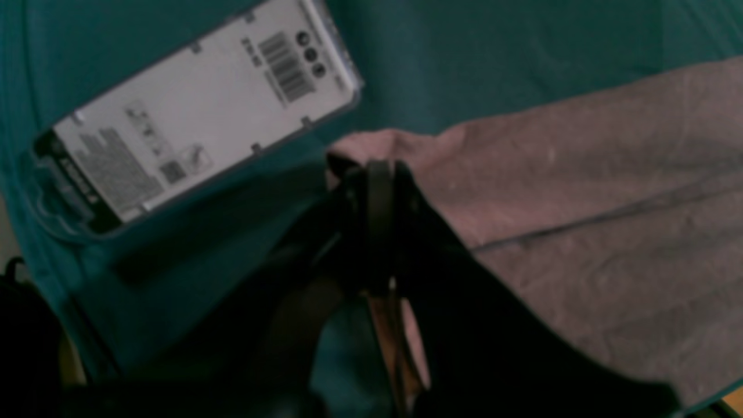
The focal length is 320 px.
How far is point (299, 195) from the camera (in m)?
0.146
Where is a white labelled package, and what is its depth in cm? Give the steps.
Position in the image: (203, 111)
Opposite edges: (55, 186), (340, 37)
Apparent size = sqrt((340 - 55)**2 + (186 - 37)**2) = 322 px
True size ~ 12.4 cm
Depth = focal length * true size / apparent size = 320 * 12.4 / 322 = 12.3 cm
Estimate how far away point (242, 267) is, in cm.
15.1
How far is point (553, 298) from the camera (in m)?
0.167
